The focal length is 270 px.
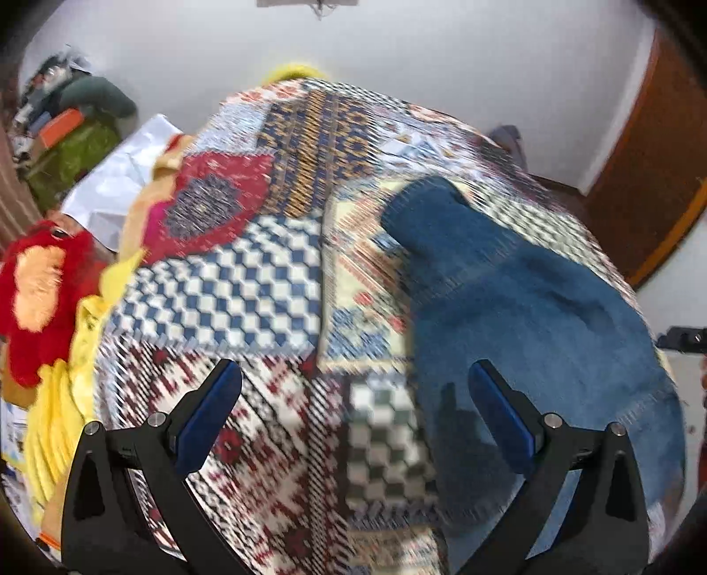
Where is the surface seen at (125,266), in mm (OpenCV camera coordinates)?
(-286, -23, 248)

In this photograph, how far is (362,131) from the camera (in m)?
0.393

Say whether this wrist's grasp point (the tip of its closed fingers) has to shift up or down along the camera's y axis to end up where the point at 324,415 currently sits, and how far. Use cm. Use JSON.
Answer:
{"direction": "down", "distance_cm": 5.8}

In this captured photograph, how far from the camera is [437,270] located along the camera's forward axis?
0.512 ft

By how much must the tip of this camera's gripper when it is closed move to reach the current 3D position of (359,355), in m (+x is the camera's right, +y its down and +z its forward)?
(0.004, 0.017, 0.064)

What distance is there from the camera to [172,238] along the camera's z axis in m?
0.286

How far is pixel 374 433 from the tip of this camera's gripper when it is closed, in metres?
0.076

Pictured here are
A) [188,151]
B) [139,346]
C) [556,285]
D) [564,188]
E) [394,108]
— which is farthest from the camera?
[564,188]

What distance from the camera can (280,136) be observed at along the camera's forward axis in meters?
0.372

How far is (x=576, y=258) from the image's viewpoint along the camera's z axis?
300 millimetres

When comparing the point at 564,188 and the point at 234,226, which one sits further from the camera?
the point at 564,188

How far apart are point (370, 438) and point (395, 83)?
1362 millimetres

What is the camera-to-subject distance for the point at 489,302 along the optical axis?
14.4 centimetres

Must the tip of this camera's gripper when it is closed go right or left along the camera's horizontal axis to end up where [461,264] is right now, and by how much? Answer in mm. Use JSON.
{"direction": "right", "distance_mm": 63}

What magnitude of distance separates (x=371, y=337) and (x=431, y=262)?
7.6 centimetres

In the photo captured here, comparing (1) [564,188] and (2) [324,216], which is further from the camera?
(1) [564,188]

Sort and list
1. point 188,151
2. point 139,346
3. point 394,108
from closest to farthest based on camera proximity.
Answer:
point 139,346 < point 188,151 < point 394,108

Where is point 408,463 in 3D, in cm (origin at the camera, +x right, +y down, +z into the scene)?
(3.6, 12.2, 15.4)

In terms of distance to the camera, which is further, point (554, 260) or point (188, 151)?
point (188, 151)

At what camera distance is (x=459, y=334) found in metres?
0.145

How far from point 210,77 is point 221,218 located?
112.7cm

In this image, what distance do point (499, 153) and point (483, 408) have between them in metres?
0.554

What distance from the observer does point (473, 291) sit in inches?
5.80

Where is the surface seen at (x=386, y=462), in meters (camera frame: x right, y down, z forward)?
(0.022, 0.120, 0.155)

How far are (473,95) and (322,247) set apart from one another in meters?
1.394

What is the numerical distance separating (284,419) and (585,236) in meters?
0.514

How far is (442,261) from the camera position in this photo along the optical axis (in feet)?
0.505
